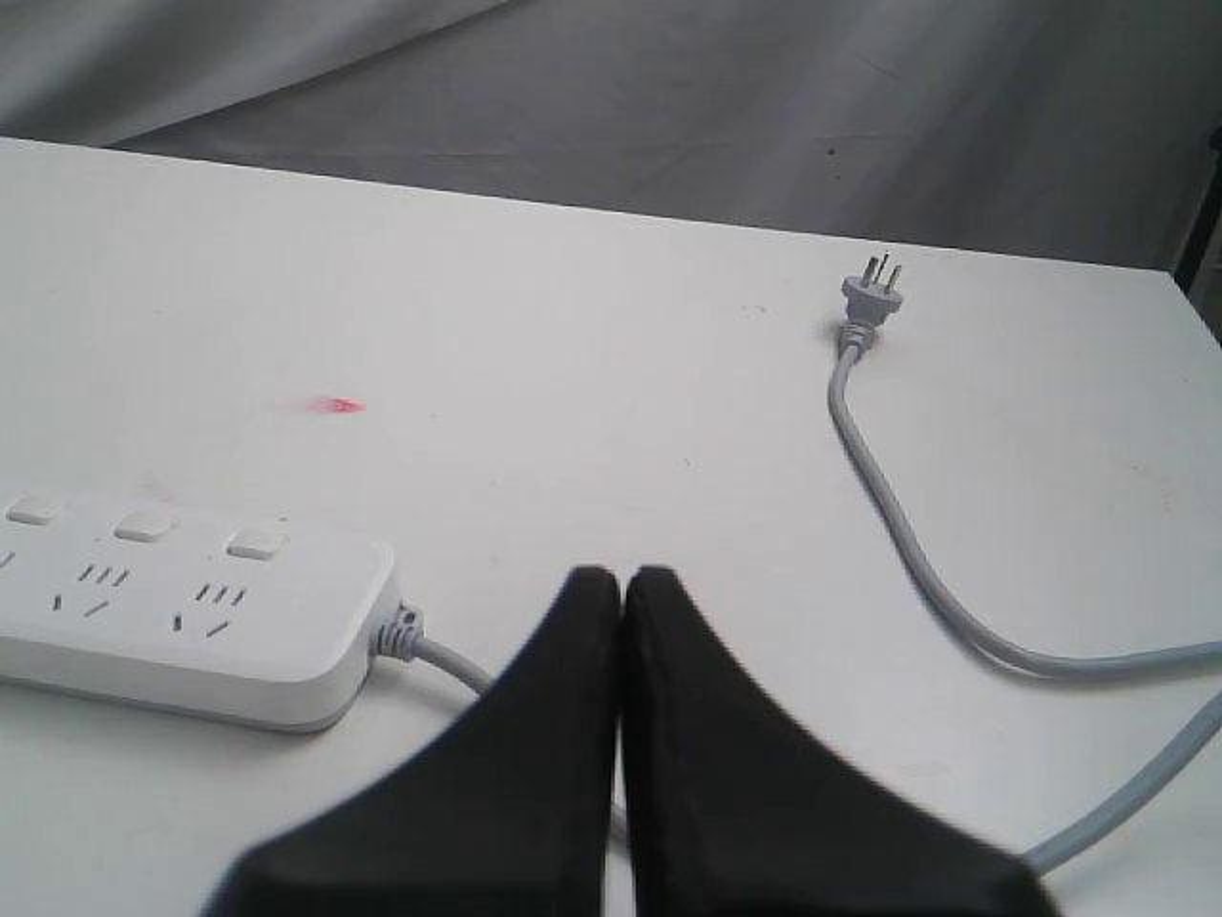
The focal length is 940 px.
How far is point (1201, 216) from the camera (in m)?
1.123
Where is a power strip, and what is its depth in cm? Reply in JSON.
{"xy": [182, 612], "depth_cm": 30.0}
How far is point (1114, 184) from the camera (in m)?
1.149
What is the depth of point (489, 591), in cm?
36.1
